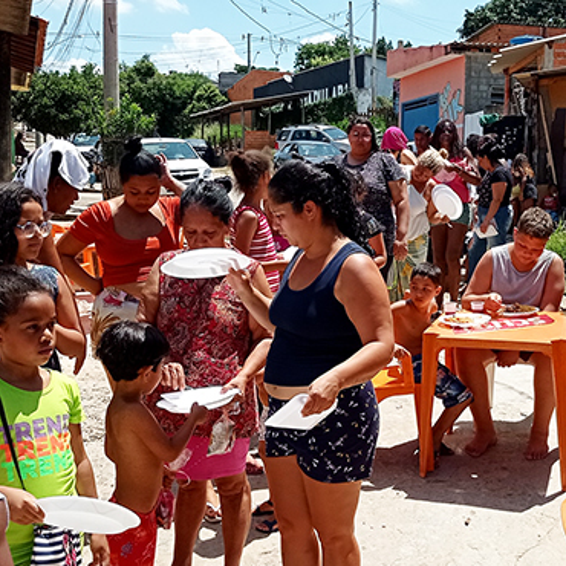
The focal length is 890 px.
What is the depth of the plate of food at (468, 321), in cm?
518.4
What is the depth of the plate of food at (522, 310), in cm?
538.3
